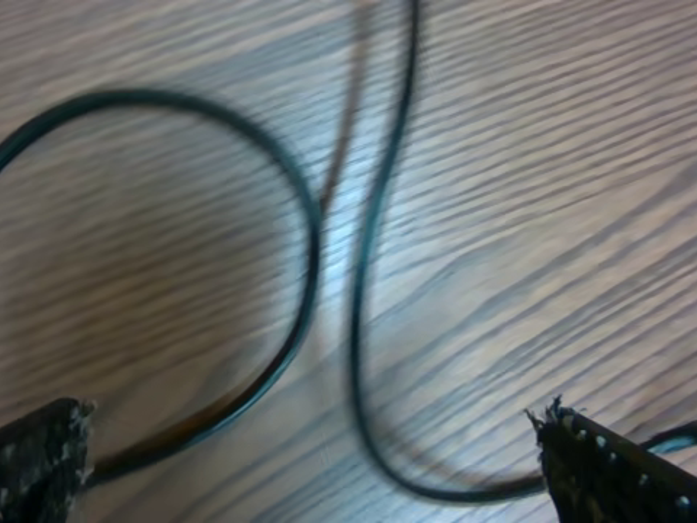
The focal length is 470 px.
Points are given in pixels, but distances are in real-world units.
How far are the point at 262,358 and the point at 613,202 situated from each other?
142mm

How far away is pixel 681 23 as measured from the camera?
184mm

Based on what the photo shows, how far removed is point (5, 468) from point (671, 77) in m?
0.232

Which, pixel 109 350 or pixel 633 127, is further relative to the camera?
pixel 633 127

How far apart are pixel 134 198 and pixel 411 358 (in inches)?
4.33

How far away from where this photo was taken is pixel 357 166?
0.540 ft

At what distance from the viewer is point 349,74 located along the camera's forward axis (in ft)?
0.535

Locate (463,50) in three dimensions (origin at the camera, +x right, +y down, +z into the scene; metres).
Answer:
(0.041, -0.075, 0.170)

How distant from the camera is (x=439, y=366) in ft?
0.563

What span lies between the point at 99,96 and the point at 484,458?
0.604 feet

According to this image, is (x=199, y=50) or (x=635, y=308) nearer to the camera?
(x=199, y=50)

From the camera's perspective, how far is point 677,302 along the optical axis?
187mm

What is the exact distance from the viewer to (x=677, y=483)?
0.218ft

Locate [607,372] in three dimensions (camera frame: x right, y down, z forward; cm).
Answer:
(9.8, 4.2, 18.3)

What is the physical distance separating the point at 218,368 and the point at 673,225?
17.7 centimetres

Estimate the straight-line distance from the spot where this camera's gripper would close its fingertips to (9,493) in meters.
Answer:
0.053

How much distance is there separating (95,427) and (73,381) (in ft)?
0.057

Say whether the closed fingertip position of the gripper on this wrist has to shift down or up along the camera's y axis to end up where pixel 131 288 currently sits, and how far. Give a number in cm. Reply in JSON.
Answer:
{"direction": "up", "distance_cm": 2.5}

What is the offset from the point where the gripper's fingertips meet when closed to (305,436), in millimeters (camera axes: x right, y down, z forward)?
(-9, 27, 69)

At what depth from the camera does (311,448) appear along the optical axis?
0.165 m

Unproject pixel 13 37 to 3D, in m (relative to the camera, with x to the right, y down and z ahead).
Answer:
(-0.108, -0.072, 0.144)

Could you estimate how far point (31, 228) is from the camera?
14.7 centimetres

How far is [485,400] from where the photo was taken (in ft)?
0.574

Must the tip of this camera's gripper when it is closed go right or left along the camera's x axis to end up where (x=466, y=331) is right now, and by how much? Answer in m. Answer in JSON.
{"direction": "right", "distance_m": 0.049}

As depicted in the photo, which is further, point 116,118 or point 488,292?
point 488,292
